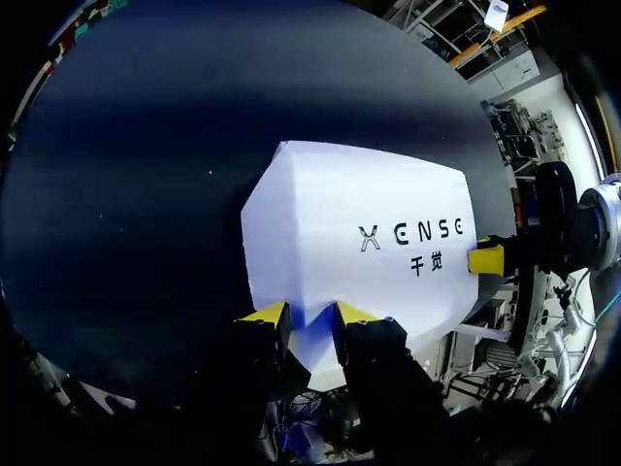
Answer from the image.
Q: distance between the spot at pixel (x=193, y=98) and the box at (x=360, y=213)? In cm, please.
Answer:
16.6
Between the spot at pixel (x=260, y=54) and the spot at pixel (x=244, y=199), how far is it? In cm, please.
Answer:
16.7
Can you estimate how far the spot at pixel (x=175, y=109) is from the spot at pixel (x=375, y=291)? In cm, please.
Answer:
20.6
